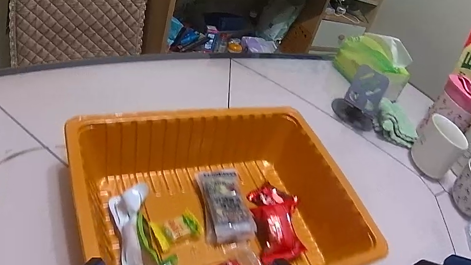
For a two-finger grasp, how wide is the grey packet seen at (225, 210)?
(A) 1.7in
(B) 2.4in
(A) 1.7in
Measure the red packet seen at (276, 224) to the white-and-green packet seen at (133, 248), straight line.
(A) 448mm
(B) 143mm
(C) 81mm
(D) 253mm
(B) 143mm
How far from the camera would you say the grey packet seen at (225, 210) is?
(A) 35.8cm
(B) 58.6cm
(A) 35.8cm
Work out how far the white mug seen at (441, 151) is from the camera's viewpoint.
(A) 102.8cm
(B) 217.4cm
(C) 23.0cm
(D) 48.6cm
(D) 48.6cm
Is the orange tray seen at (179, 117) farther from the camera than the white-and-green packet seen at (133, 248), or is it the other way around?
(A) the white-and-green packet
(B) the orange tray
(B) the orange tray
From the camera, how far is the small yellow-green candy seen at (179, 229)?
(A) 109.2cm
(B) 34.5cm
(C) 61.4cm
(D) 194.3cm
(B) 34.5cm
